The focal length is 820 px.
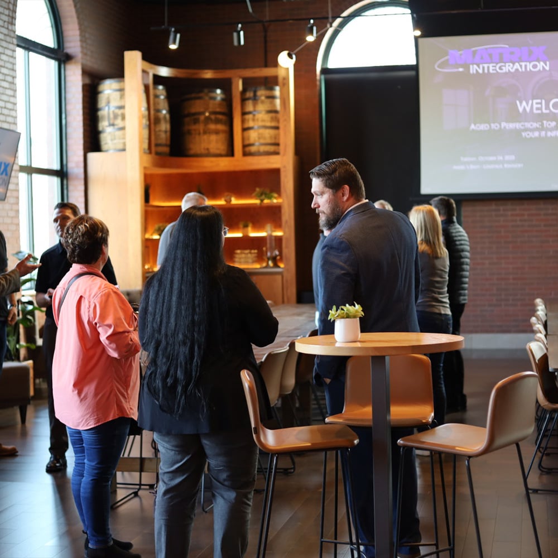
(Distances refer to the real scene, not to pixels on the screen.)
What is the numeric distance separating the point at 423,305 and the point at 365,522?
2415 millimetres

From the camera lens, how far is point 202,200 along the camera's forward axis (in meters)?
6.05

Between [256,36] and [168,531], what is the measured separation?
9.72m

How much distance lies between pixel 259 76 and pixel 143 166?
1.96m

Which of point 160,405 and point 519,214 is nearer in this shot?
point 160,405

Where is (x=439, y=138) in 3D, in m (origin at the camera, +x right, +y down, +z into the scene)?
(2.08, -1.83, 10.71)

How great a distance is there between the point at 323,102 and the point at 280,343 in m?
6.77

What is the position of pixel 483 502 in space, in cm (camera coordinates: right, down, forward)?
(110, 120, 443)

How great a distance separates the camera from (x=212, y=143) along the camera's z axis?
409 inches

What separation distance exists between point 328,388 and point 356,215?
2.34 feet

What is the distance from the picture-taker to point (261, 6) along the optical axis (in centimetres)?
1158

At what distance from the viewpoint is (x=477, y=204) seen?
35.8ft

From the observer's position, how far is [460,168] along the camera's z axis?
10.7m

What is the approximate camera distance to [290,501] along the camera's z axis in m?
4.49

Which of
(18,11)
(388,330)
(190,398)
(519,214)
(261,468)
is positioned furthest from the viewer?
(519,214)

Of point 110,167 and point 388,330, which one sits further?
point 110,167

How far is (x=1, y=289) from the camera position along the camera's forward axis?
465 cm

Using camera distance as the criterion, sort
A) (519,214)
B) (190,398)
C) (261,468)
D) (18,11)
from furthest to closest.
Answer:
(519,214) → (18,11) → (261,468) → (190,398)

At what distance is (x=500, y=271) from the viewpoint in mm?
10938

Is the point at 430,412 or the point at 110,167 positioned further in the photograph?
the point at 110,167

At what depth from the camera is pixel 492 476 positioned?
4.96 metres

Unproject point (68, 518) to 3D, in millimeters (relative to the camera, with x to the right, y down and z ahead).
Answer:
(-1096, 1248, 4305)

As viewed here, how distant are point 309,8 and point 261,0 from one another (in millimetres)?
730
